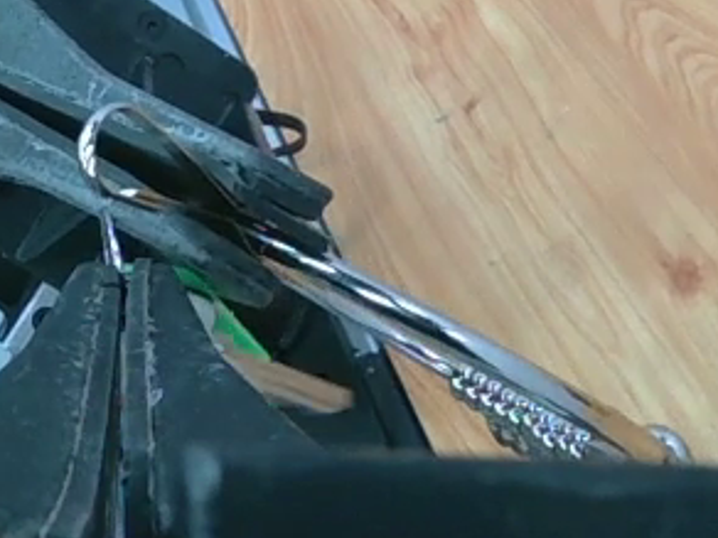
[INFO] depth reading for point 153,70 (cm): 21
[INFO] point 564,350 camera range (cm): 44
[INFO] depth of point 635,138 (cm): 46
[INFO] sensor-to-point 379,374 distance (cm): 47
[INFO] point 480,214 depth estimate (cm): 48
